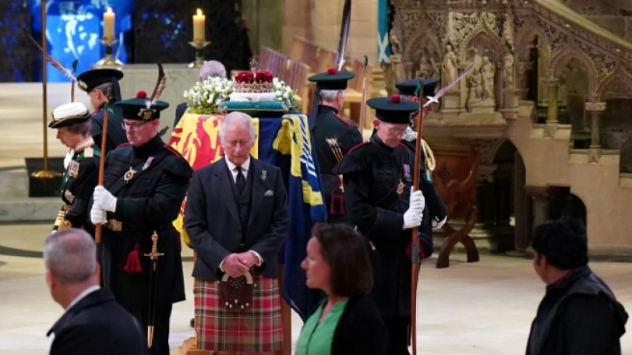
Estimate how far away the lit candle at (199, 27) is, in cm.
3418.7
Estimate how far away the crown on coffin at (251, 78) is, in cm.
1793.7
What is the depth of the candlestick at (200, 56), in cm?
3459.4
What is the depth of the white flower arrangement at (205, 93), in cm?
1868.7
